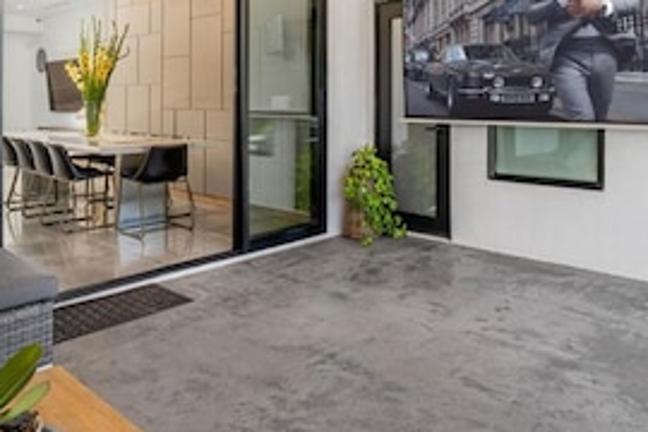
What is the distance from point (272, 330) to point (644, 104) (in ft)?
8.74

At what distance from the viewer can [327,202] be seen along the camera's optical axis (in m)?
5.36

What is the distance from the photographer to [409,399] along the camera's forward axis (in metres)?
2.66

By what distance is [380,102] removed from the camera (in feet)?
17.9

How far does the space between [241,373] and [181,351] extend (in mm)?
422

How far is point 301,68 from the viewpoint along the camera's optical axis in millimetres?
5004

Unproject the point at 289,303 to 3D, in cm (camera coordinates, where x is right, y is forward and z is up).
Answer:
(-18, 382, -50)

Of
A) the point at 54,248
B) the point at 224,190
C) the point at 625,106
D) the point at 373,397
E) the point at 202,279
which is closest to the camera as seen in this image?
the point at 373,397

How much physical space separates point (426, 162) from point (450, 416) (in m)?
3.05

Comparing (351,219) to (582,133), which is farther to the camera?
(351,219)

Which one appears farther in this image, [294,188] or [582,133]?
[294,188]

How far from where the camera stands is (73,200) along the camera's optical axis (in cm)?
697

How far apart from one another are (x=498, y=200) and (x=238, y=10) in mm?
2598

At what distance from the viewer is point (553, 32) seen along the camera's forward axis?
3741 mm

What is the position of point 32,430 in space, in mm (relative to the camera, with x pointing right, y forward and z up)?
(-528, 1236, -375)

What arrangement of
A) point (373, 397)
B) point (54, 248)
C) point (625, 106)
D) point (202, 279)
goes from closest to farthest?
point (373, 397) → point (625, 106) → point (202, 279) → point (54, 248)

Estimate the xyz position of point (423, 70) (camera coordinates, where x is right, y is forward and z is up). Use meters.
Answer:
(0.86, 4.64, 1.24)

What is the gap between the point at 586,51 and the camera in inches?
142

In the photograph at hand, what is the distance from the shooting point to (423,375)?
2.86 m

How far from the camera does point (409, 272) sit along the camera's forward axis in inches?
173

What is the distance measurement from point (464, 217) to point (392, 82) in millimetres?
1454

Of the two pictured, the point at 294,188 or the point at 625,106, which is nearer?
the point at 625,106

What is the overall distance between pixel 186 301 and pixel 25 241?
244 centimetres
